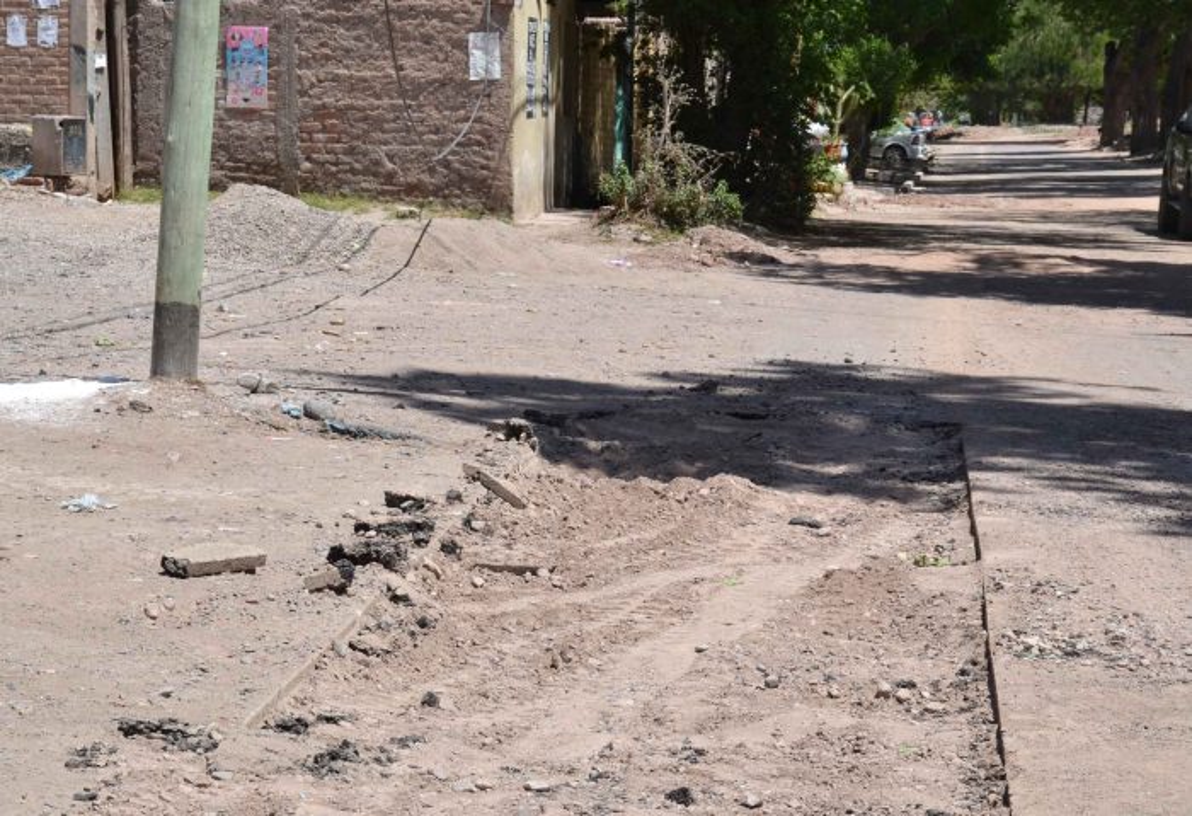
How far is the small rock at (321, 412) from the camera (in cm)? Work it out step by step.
Edge pixels: (301, 407), (336, 413)
Actual span ≈ 16.9 cm
Span in the image = sqrt((336 - 301)^2 + (413 - 407)^2) = 36 px
Focal length ≈ 2820 px
Depth = focal length * actual span / span in the image = 2820 * 16.9 / 36 = 1323.8 cm
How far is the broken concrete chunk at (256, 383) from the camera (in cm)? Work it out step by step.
Edge pixels: (237, 383), (280, 384)
Actual span ≈ 22.0 cm
Span in the image = sqrt((280 - 237)^2 + (384 - 383)^2) = 43 px
Depth = focal length * actual span / span in the image = 2820 * 22.0 / 43 = 1442.8 cm
